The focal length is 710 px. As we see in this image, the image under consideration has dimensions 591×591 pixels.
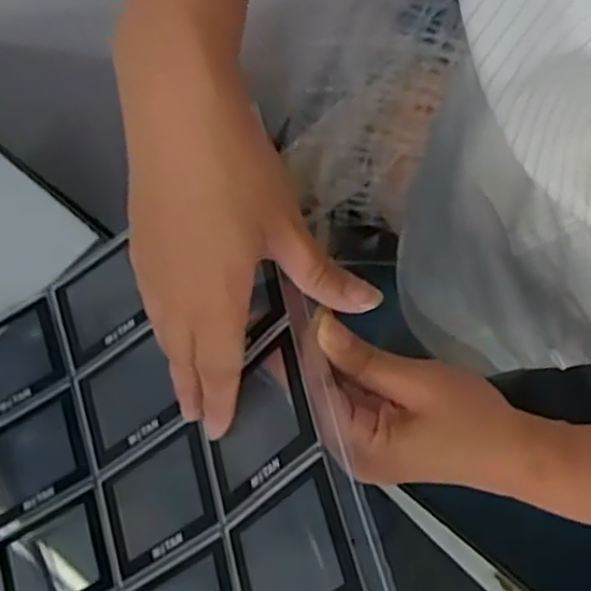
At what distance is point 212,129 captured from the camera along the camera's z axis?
30.0cm

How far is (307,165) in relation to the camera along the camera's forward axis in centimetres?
88.0

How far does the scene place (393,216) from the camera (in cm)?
84.4

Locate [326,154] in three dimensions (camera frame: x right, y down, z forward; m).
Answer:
(0.043, -0.171, 0.882)

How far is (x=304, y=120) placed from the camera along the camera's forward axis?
914mm

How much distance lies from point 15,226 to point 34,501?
0.273m

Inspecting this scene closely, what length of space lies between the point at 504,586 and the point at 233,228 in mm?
290

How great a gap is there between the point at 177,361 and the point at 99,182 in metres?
0.619

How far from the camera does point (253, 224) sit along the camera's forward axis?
31.4 centimetres

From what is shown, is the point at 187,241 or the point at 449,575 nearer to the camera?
the point at 187,241

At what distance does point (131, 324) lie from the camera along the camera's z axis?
0.460m

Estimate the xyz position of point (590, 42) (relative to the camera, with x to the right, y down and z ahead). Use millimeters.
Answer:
(83, -71, 191)

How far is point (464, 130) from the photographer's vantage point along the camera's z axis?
44.0cm

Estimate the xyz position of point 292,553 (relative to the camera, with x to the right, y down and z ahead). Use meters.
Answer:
(0.000, 0.182, 0.500)

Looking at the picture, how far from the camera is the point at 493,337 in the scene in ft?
1.784

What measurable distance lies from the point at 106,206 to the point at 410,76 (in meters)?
0.409

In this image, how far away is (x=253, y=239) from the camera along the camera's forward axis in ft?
1.032

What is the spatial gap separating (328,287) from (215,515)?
0.133 meters

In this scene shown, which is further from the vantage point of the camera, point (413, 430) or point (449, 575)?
point (449, 575)

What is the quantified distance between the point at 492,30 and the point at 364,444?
0.604 feet
